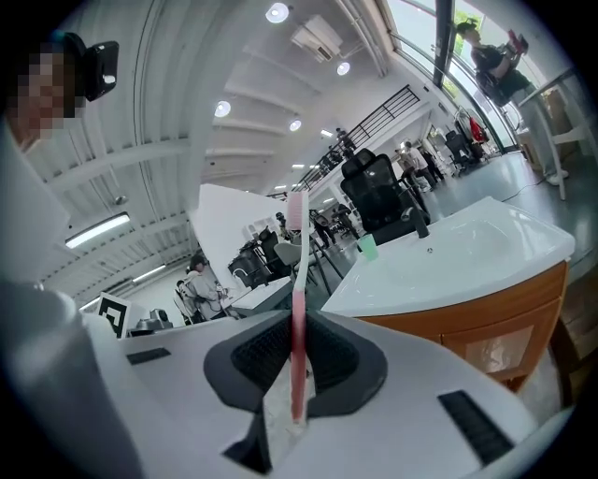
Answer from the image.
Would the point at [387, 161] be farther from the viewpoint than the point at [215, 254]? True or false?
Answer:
False
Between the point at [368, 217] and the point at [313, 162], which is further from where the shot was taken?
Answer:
My answer is the point at [313, 162].
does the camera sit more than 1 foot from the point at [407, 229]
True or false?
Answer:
True
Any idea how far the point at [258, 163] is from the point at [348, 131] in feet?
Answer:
Estimated: 15.1 feet.
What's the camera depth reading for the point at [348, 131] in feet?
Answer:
Looks like 16.1 feet.
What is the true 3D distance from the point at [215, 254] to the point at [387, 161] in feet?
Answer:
They're about 9.7 feet apart.
